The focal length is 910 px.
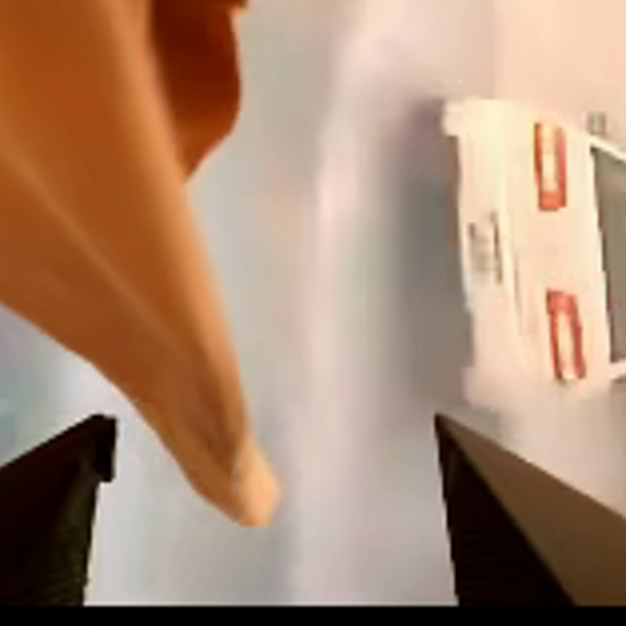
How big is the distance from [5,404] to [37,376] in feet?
0.034

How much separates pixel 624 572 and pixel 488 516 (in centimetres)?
3.0

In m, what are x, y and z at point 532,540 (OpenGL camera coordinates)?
(0.029, -0.030, -0.122)

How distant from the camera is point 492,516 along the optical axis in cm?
13.6

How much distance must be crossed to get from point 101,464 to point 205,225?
0.488ft

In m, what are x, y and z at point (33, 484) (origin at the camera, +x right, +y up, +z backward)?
(-0.040, -0.025, -0.130)

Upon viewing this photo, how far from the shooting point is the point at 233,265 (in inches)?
11.84

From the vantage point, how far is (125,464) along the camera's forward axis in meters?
0.252

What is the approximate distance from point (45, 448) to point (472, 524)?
0.069m

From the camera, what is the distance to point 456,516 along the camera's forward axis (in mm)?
154

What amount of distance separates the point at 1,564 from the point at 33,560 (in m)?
0.012

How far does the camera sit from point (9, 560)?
116 millimetres

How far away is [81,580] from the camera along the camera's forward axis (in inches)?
5.90

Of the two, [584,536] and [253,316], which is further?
[253,316]

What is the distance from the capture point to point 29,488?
5.06 inches

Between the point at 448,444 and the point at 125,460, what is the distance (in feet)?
0.406

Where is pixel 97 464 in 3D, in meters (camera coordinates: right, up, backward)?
(-0.037, -0.026, -0.154)

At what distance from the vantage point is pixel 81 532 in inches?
5.81

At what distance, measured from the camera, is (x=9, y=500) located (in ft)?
0.407
